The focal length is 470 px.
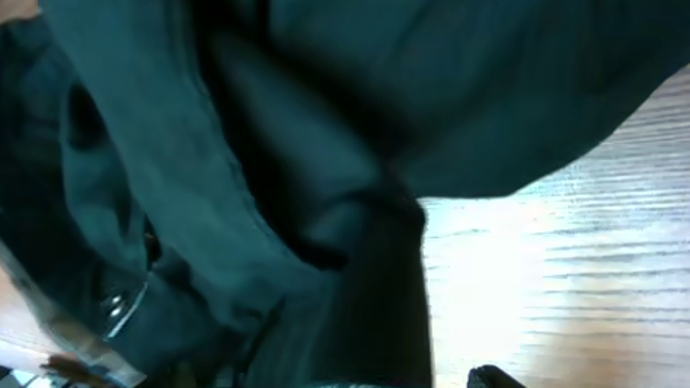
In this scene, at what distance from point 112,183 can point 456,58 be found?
7.72 inches

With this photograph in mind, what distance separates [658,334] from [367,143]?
204 millimetres

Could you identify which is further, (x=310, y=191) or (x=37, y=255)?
(x=37, y=255)

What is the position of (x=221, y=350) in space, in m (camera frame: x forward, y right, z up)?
(0.220, -0.059, -0.075)

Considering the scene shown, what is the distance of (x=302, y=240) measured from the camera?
0.488 ft

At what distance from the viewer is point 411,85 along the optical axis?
0.169m

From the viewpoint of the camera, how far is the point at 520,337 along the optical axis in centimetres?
27.9

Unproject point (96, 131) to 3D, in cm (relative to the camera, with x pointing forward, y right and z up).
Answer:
(25.7, -13.7, 3.4)

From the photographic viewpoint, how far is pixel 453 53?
6.33 inches

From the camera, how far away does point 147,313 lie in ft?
0.775

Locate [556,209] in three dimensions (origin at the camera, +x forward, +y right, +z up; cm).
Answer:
(23.1, 10.3, -0.8)

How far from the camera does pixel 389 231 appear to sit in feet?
0.449

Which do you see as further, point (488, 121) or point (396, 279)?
point (488, 121)

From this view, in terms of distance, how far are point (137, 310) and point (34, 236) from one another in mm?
87

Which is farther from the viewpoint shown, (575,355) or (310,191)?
(575,355)

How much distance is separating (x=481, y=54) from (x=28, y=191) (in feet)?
0.884

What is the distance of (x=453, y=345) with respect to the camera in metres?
0.304

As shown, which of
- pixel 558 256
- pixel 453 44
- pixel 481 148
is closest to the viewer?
pixel 453 44

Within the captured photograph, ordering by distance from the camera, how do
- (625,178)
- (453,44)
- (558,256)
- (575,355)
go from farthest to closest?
1. (575,355)
2. (558,256)
3. (625,178)
4. (453,44)

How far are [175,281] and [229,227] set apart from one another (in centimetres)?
10.4

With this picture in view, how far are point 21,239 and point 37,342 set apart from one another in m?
0.488

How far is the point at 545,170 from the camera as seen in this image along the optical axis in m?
0.197

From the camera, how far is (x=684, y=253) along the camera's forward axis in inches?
8.54
